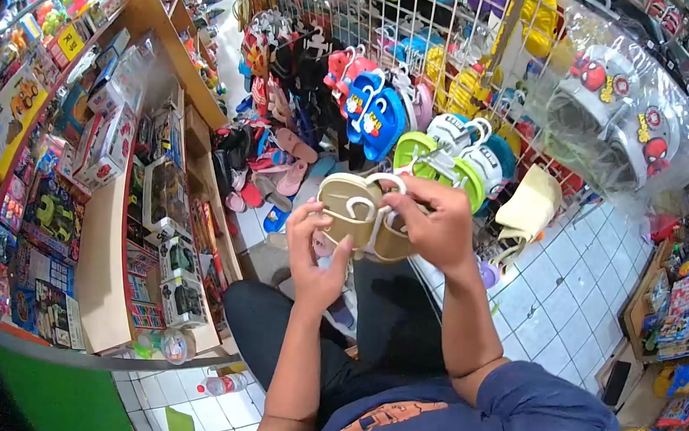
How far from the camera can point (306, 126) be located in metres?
1.114

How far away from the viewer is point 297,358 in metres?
0.358

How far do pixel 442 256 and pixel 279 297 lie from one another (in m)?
0.269

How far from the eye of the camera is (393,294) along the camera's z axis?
54.9 cm

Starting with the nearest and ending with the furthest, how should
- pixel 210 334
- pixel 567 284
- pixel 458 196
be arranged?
1. pixel 458 196
2. pixel 210 334
3. pixel 567 284

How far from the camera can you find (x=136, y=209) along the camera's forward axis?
64.8 cm

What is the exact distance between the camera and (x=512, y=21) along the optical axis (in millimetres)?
255

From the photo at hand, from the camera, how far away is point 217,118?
141.2 cm

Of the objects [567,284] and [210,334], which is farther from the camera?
[567,284]

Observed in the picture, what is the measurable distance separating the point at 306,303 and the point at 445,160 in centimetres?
32.3

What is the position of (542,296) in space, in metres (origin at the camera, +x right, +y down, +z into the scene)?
(0.936, 0.412, 0.955)

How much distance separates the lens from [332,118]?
3.604ft

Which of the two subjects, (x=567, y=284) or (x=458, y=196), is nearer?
(x=458, y=196)

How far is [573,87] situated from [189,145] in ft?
5.159

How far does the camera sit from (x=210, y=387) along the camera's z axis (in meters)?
0.816

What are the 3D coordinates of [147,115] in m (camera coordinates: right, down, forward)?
(-0.861, -0.404, 0.835)

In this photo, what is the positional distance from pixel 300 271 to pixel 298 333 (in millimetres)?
100

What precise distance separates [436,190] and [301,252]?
0.185 m

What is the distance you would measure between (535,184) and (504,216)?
0.086 m

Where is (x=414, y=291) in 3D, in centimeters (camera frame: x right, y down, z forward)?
(14.8, 16.7, 53.8)

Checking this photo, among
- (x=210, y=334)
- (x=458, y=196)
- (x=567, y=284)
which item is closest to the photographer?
(x=458, y=196)

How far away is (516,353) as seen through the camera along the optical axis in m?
0.891
